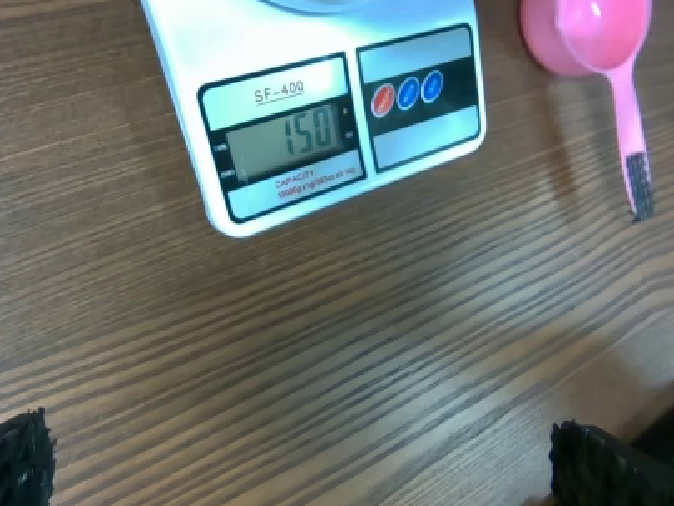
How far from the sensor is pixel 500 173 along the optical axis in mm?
306

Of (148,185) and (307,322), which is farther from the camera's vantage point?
(307,322)

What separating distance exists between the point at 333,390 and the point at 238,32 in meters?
0.167

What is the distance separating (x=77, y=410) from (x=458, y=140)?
208 mm

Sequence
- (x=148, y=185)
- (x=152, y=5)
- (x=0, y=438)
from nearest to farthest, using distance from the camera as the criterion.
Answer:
(x=0, y=438) < (x=152, y=5) < (x=148, y=185)

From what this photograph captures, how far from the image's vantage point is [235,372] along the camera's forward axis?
0.781ft

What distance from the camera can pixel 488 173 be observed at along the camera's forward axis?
0.301 metres

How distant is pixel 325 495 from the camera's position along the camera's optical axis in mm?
270

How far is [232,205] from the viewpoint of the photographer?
0.212 m

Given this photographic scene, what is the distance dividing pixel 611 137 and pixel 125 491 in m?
0.341

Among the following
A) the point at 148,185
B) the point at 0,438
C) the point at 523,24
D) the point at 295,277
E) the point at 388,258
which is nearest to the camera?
the point at 0,438

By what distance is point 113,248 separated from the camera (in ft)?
0.679

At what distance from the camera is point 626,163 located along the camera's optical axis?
0.312m

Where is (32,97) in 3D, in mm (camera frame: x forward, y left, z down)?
(188, 109, -56)

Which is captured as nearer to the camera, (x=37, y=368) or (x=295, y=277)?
(x=37, y=368)

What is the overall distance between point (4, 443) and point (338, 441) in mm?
208

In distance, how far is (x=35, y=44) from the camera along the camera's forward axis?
187mm

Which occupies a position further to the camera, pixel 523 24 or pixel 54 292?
pixel 523 24

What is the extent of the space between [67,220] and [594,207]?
1.005 ft

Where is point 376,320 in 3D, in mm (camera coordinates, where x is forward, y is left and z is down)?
(274, -20, 34)

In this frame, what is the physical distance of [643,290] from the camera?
0.387 m

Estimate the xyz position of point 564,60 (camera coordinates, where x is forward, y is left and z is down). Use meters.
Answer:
(0.294, -0.122, -0.103)

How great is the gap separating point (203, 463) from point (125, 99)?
0.157 m
